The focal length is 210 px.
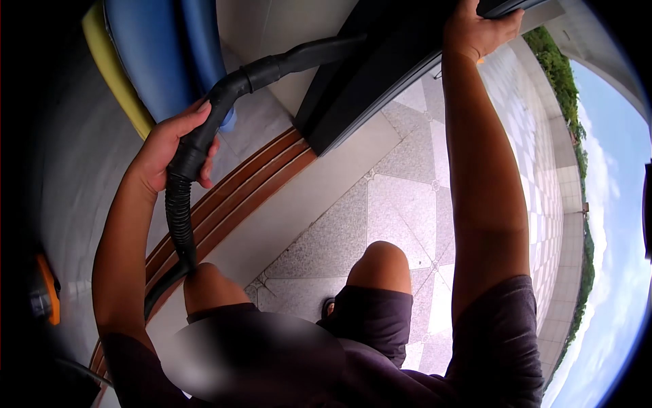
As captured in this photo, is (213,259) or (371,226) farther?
(371,226)

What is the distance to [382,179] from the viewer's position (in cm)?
88.5

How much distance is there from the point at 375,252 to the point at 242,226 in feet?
1.468

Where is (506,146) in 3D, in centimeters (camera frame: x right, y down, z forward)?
(18.6, -7.4, 16.9)

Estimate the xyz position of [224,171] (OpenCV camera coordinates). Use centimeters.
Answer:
(-39.1, -14.0, 62.8)

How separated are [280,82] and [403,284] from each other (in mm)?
787

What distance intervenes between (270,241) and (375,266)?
0.387 meters

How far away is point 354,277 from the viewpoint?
0.505 meters

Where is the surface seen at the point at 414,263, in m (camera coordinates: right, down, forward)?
(0.356, 0.238, 0.923)

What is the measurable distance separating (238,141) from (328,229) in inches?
18.21

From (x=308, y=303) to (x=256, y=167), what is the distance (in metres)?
0.523

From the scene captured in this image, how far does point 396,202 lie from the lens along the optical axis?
908 millimetres

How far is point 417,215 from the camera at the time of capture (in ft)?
3.112

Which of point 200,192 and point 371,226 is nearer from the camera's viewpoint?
point 200,192

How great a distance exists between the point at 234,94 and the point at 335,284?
70.9cm

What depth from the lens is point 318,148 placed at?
72.3 centimetres

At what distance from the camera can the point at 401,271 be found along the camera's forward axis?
0.472 m

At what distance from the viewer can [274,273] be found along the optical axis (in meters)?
0.689

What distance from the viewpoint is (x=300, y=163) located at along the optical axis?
0.733 m

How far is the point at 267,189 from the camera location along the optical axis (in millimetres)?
683
